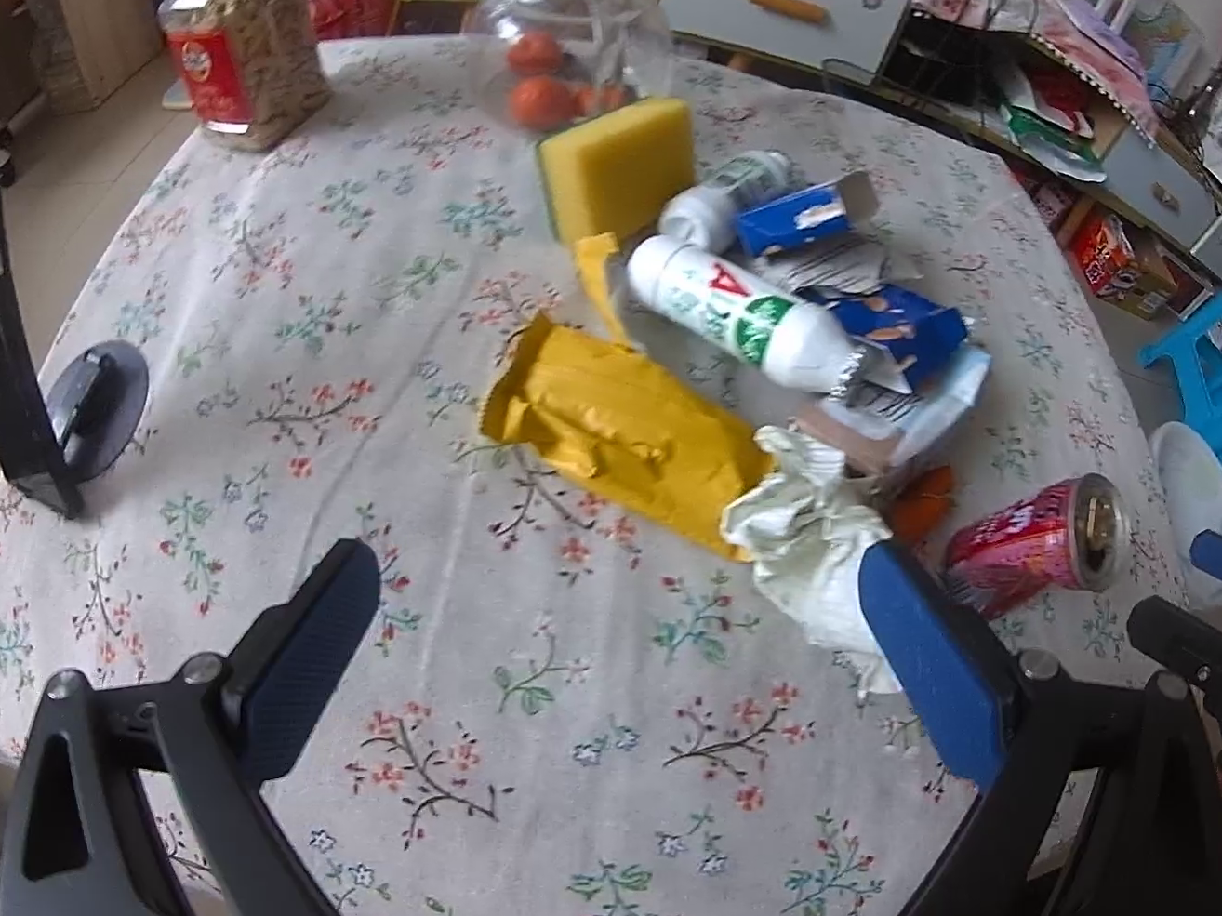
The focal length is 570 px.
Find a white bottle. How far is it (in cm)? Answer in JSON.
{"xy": [775, 331], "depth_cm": 22.2}
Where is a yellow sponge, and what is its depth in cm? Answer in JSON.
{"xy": [615, 171], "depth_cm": 25.8}
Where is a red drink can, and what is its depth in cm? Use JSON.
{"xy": [1069, 532], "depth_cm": 15.8}
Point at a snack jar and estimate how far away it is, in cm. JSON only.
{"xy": [568, 41], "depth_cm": 28.0}
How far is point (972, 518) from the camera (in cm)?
24.7
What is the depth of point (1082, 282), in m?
0.956
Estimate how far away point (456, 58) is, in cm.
38.8
